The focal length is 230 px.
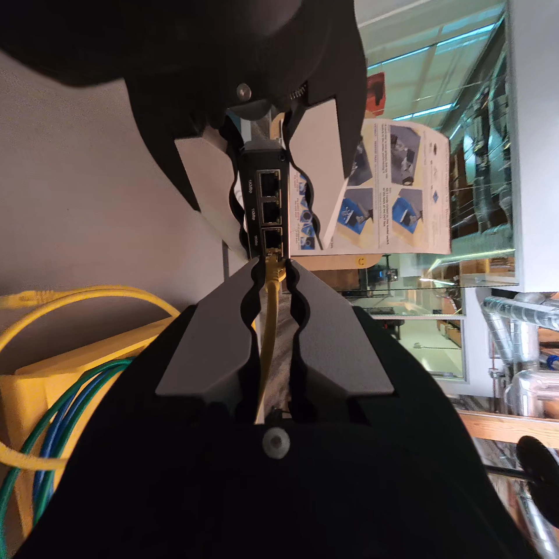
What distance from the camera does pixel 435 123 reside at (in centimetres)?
496.2

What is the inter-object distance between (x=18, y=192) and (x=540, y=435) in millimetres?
3627

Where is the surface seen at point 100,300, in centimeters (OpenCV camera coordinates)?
(-21.3, 2.4, 27.9)

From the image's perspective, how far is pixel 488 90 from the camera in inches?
122.78

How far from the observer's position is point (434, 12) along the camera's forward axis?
2.468 m

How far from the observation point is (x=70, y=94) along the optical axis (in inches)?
10.19

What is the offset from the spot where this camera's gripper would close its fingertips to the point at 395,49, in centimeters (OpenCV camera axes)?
(163.2, -321.4, 314.2)

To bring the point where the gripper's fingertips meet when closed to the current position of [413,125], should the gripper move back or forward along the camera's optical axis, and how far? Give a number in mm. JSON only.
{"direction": "forward", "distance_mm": 355}

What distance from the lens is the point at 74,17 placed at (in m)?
0.036

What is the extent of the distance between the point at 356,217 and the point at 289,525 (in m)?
0.516

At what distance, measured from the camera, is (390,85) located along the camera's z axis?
12.925 ft

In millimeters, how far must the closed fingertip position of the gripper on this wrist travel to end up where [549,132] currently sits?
3320

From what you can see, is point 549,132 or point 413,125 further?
point 549,132

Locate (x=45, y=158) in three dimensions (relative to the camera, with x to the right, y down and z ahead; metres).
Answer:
(-0.236, -0.122, 0.236)

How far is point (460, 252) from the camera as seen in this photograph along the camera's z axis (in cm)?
453.5

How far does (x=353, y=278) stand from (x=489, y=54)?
3.843 meters

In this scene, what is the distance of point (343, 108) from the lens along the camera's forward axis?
105 millimetres

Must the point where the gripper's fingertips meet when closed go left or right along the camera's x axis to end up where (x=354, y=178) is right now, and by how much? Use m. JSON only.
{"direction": "right", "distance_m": 0.160}

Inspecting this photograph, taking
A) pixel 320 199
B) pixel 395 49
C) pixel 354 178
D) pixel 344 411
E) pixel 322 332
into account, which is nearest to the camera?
pixel 344 411

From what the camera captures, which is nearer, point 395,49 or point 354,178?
point 354,178

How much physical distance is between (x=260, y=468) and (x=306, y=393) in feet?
0.099

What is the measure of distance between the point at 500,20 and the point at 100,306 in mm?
5155

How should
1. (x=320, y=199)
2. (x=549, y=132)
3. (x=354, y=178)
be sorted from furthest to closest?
(x=549, y=132)
(x=354, y=178)
(x=320, y=199)

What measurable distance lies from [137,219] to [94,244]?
0.071m

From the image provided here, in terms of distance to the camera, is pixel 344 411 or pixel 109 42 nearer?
pixel 109 42

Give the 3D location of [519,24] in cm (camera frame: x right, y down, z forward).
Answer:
(216.6, -230.2, 211.6)

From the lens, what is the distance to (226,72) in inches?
3.55
